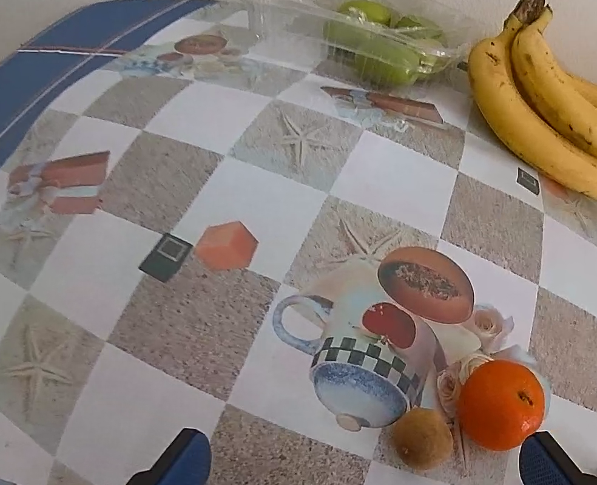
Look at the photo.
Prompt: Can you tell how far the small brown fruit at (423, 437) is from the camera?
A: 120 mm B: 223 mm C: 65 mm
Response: A

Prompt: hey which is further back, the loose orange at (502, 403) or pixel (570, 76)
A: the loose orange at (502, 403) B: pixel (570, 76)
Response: B

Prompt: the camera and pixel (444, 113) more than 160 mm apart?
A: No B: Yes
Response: B

